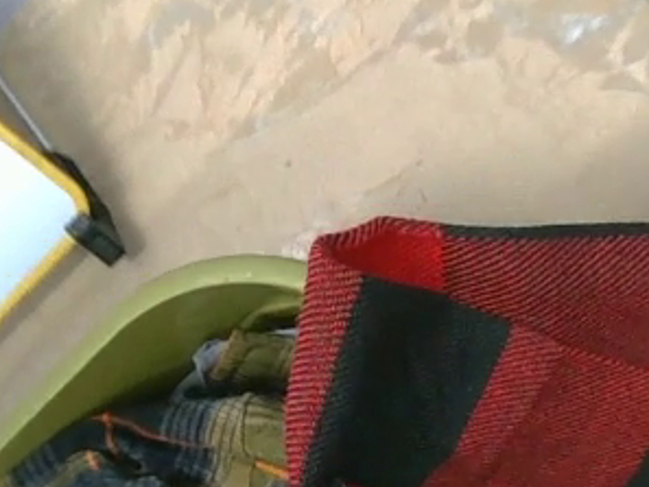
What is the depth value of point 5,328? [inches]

19.1

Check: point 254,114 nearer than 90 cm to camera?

Yes.

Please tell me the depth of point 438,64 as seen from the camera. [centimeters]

42.6

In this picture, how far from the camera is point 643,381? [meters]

0.148

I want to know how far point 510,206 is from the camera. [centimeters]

40.4

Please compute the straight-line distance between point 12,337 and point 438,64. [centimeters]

27.7

